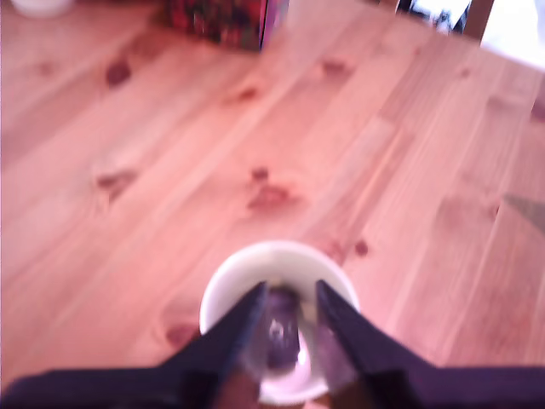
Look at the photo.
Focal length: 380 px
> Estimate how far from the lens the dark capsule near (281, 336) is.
23.2 cm
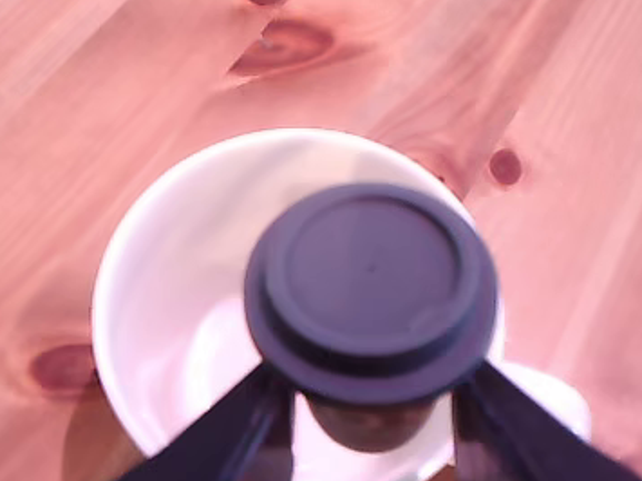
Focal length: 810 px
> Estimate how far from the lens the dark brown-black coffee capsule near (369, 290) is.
10.0 cm
